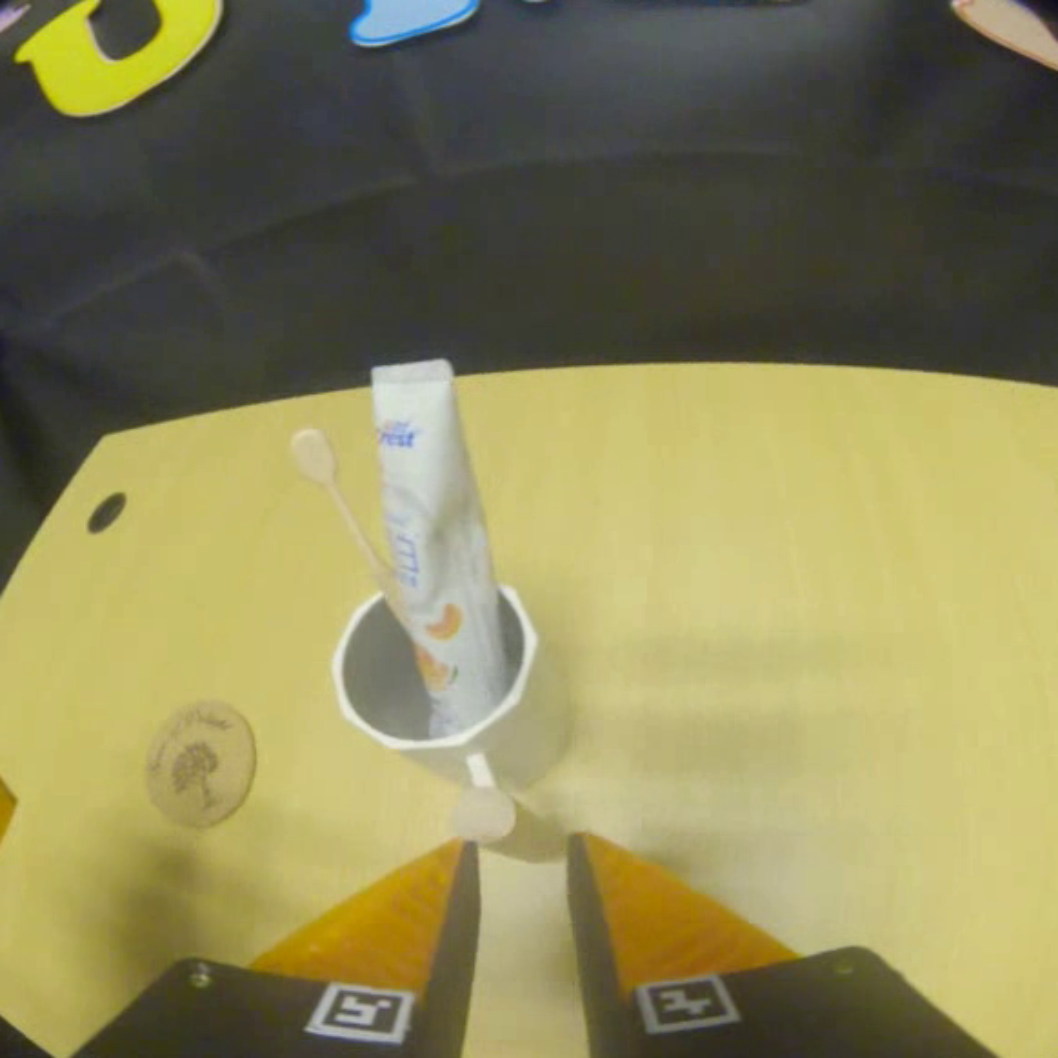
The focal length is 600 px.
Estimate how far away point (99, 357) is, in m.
0.625
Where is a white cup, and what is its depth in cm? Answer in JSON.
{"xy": [375, 693], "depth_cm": 21.8}
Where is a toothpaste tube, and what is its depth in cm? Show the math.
Location: (439, 553)
Edge pixels: (389, 556), (485, 535)
Size in the image = √((485 − 389)² + (556 − 535)²) = 98 px
Physical size ≈ 2.7 cm
Distance = focal length × physical size / size in the image = 600 × 2.7 / 98 = 16.5 cm
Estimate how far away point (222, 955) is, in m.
0.239
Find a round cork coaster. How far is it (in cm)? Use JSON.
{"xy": [204, 744], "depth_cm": 31.7}
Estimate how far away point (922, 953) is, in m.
0.163
